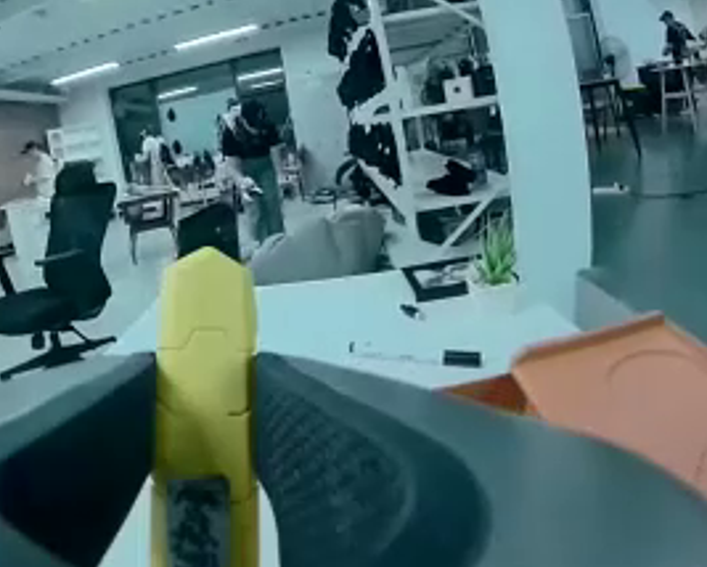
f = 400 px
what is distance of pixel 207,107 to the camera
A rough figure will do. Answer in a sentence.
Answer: It's 4.2 metres away.
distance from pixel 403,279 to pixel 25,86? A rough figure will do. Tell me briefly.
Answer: 5.3 metres
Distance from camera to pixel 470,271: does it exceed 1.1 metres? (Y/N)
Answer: N.
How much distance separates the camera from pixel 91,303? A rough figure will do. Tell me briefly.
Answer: 1.7 metres from the camera.
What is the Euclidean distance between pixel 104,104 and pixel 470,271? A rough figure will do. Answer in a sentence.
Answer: That's roughly 5.0 metres.
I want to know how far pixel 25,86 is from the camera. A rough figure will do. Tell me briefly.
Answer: 3.4 metres.
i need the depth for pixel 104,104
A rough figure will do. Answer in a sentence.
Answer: It's about 3.9 metres away.
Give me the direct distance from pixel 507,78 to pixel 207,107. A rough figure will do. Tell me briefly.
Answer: ~3.8 metres
